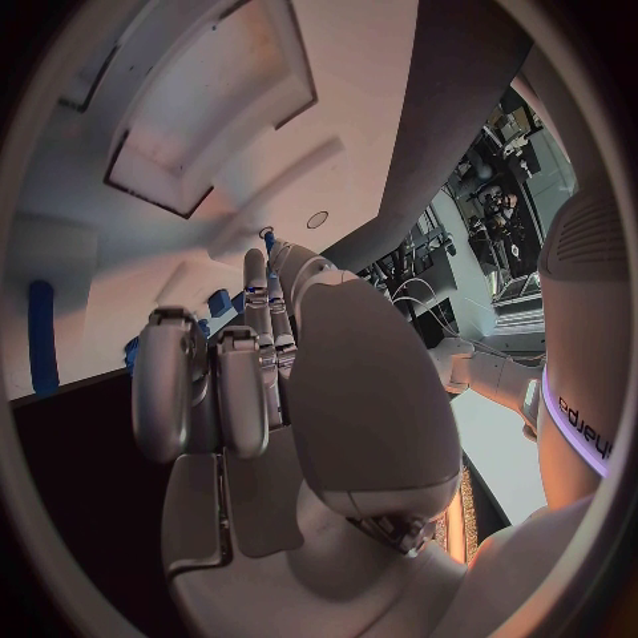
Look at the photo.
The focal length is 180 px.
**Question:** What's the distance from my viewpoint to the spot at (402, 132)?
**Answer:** around 10.2 centimetres

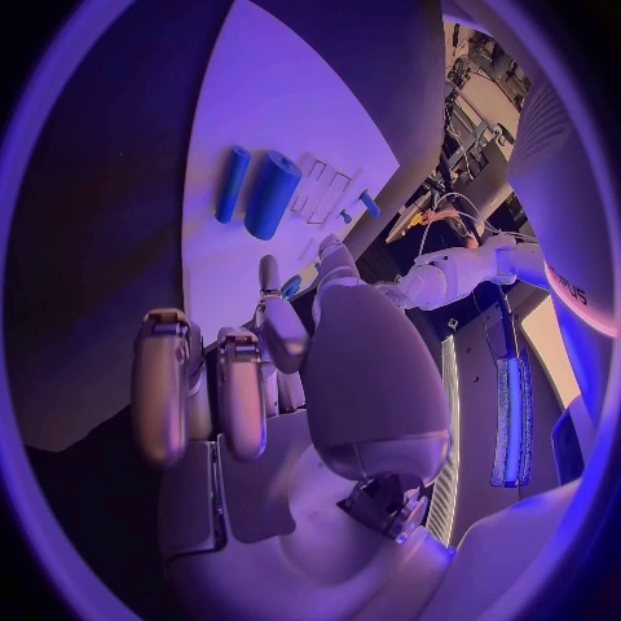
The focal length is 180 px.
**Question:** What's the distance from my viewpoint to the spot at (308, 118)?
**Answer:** around 11.3 centimetres

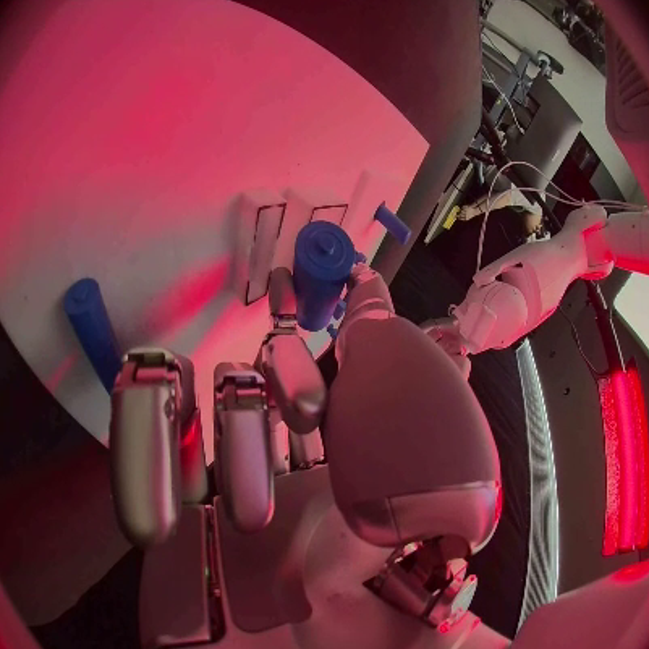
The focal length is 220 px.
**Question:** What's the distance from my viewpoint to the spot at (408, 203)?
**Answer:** around 33.7 centimetres

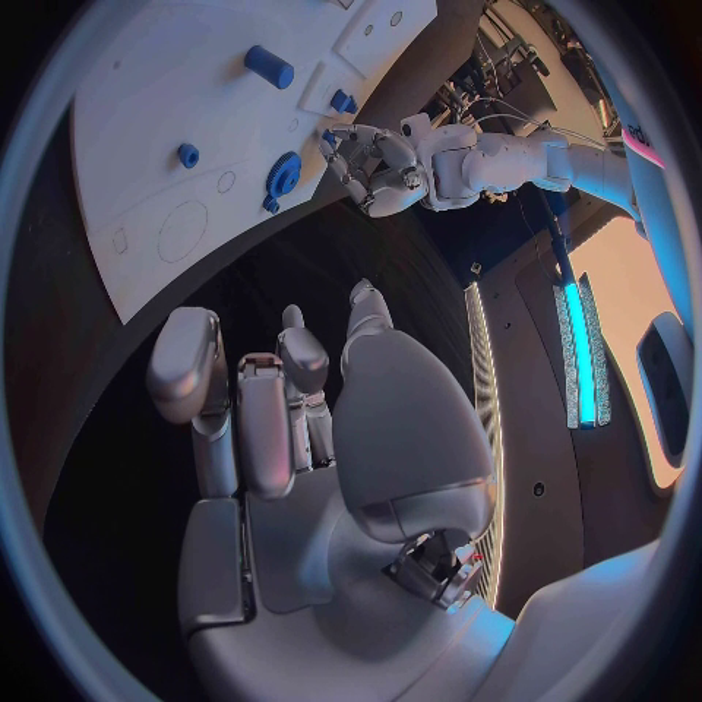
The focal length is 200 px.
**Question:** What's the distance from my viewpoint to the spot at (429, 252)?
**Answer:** around 223.2 centimetres

